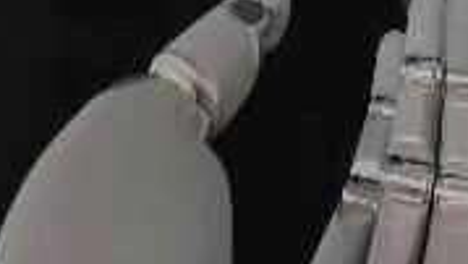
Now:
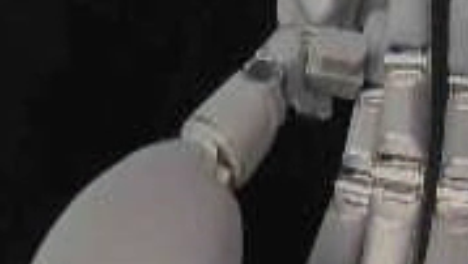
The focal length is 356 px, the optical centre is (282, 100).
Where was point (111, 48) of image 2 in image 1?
[105, 14]
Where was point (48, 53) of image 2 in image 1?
[50, 52]
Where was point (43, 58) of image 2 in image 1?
[46, 59]
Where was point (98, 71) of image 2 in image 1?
[100, 40]
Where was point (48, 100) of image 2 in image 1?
[63, 91]
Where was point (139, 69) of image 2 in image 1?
[138, 16]
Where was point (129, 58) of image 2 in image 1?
[125, 13]
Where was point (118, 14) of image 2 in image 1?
out of view
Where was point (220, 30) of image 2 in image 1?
out of view
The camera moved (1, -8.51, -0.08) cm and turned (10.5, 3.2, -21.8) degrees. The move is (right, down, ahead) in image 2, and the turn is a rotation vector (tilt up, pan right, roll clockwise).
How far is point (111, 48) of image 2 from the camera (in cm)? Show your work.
In image 1: (105, 14)
Lens distortion: too large to triangulate
Estimated depth ~ 85.0 cm
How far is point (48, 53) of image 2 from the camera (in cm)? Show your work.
In image 1: (50, 52)
Lens distortion: too large to triangulate
Estimated depth ~ 79.0 cm
